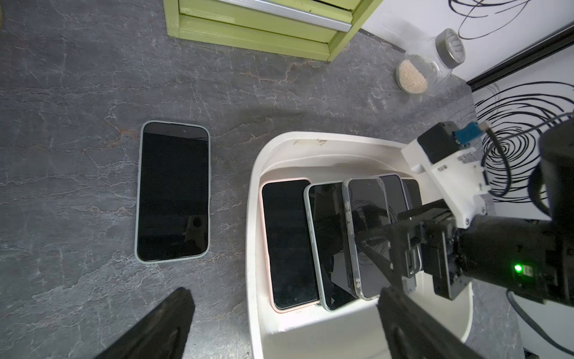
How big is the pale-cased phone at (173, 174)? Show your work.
True span ~ 15.1 cm
Opposite edges: (172, 261), (174, 122)
Span in the image = sqrt((174 - 172)**2 + (261 - 122)**2) = 139 px
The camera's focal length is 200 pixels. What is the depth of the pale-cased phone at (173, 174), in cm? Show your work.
Depth = focal length * true span / span in the image = 200 * 15.1 / 139 = 21.7 cm
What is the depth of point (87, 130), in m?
0.215
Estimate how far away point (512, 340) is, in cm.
47.9
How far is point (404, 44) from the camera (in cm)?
51.7
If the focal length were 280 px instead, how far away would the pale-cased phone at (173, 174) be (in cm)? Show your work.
Depth = focal length * true span / span in the image = 280 * 15.1 / 139 = 30.4 cm
